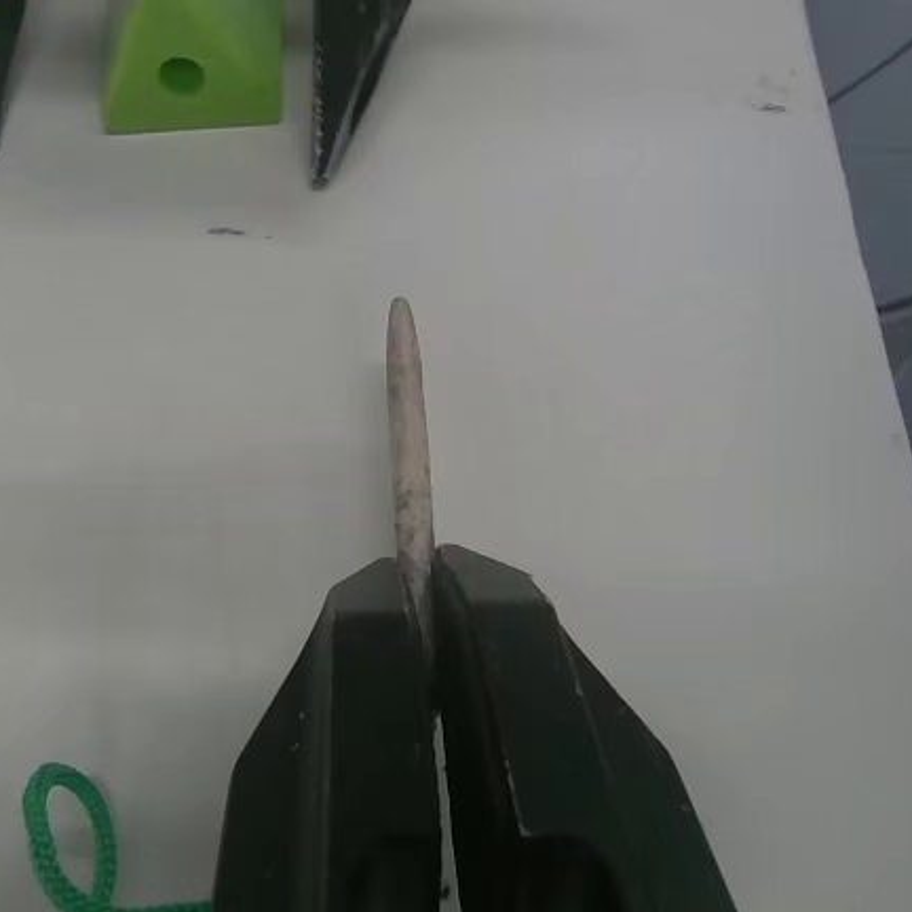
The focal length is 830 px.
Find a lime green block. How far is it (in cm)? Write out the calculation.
Position in the image: (193, 64)
Opposite edges: (108, 66), (281, 66)
Size in the image = 281 - 108 = 173 px
Real size ≈ 2.8 cm
Distance from the camera = focal length · real size / size in the image = 830 · 2.8 / 173 = 13.4 cm
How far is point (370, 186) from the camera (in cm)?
13.5
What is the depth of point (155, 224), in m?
0.13
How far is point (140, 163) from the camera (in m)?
0.14
